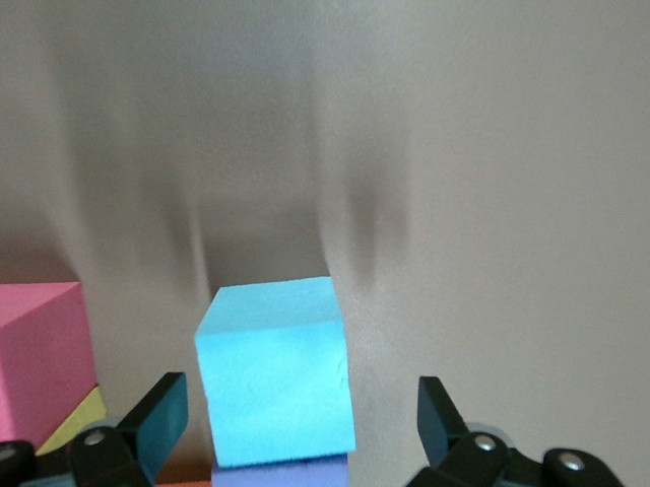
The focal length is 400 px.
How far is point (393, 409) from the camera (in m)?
0.230
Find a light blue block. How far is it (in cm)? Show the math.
Position in the image: (274, 369)
Edges: (202, 381), (348, 362)
Size in the image = sqrt((348 - 202)**2 + (381 - 362)**2) = 147 px
True size ~ 5.3 cm
Distance from the camera = focal length * true size / size in the image = 400 * 5.3 / 147 = 14.4 cm
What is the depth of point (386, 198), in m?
0.201
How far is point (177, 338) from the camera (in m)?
0.210
